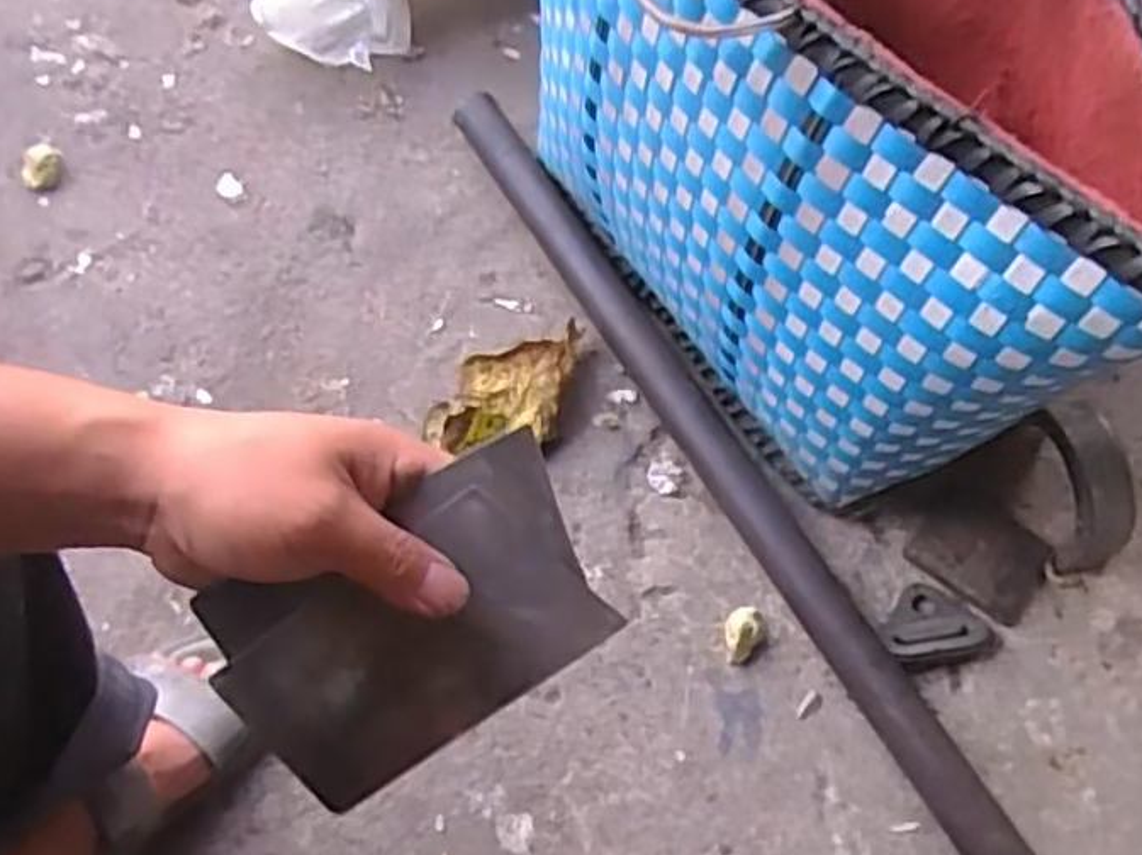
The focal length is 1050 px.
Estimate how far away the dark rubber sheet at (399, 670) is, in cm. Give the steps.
Endpoints: (225, 704), (566, 528)
True size ≈ 13.7 cm
Size in the image = √((566 − 225)² + (704 − 528)²) = 384 px
Distance from the camera = focal length × true size ÷ size in the image = 1050 × 13.7 ÷ 384 = 37.5 cm
